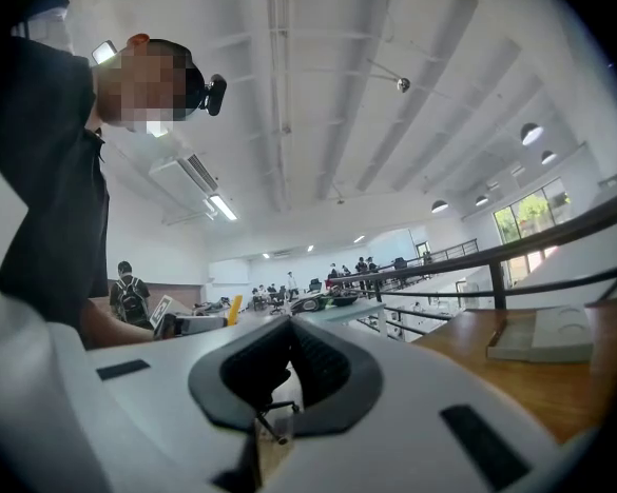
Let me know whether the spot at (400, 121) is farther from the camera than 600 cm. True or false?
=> false
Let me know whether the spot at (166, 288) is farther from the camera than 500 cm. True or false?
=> false
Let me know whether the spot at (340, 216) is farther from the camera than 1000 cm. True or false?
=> false
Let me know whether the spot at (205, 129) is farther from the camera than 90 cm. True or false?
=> true
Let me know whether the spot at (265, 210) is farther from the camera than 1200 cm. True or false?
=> false
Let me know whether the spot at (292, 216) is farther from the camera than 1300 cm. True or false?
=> false
